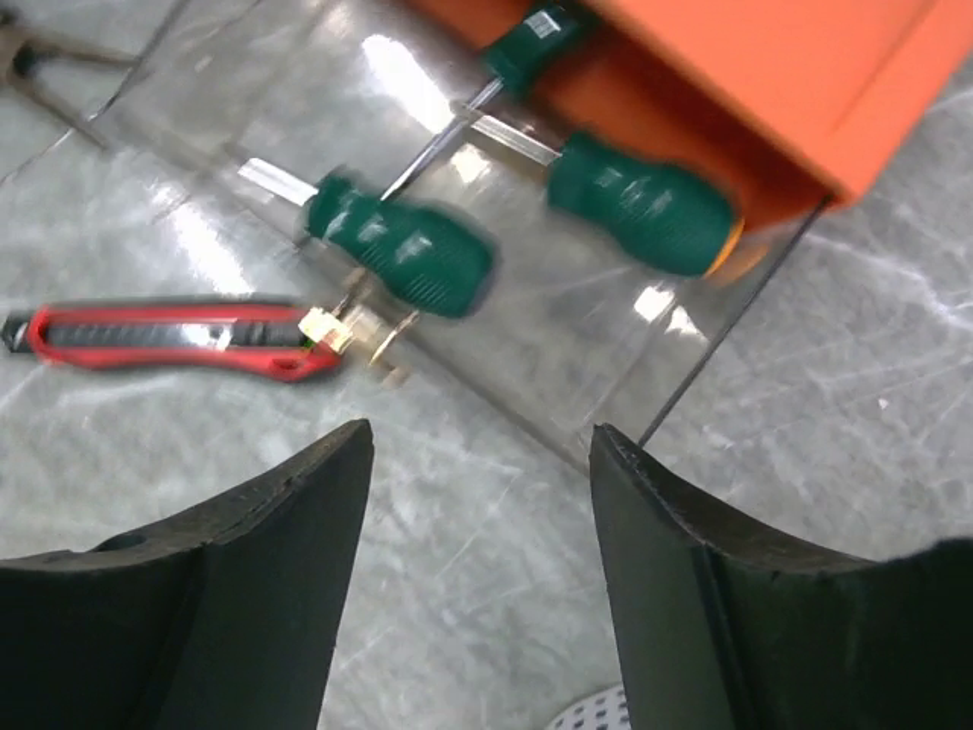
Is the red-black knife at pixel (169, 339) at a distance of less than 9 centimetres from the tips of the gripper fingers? No.
